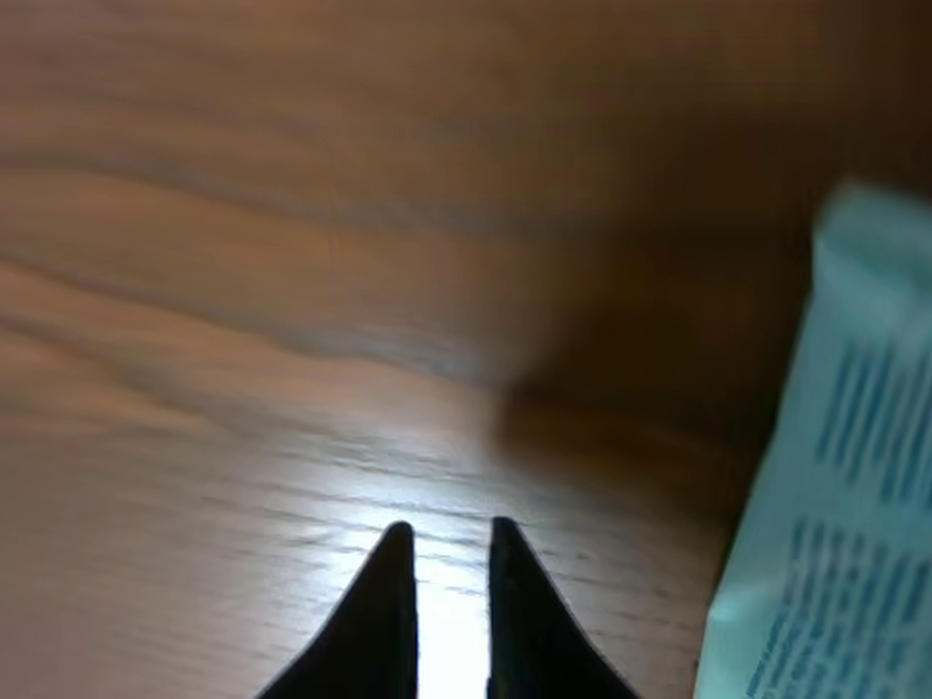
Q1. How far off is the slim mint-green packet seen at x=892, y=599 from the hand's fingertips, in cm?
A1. It measures 8 centimetres.

